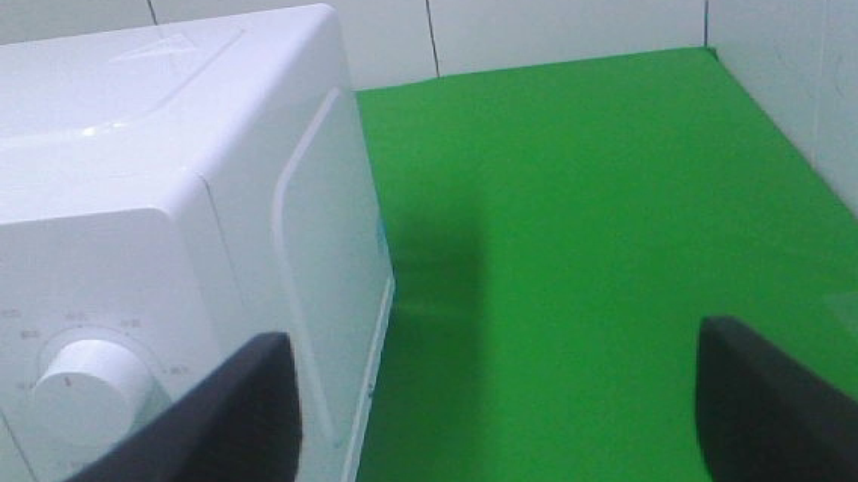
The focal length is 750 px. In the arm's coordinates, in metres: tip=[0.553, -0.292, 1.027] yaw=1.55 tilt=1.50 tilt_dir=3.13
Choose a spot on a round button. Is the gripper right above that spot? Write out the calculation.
Round button: pixel (95, 387)
Where the gripper would land: below the picture
Gap right in the picture: about -0.138 m
Gap up in the picture: about 0.118 m
Picture right, in the arm's axes = (cos(yaw), sin(yaw)) = (cos(1.55), sin(1.55)) = (0.021, 1.000)
Picture up, in the arm's axes = (-sin(yaw), cos(yaw)) = (-1.000, 0.021)
Move = gap right * picture right + gap up * picture up = -0.138 * (0.021, 1.000) + 0.118 * (-1.000, 0.021) = (-0.121, -0.136) m
New position = tip + move = (0.553, -0.292) + (-0.121, -0.136) = (0.432, -0.428) m
Distance to move = sqrt((-0.121)^2 + (-0.136)^2) = 0.182 m
Lined up (within 0.02 m)? 0.182 >= 0.02, so no
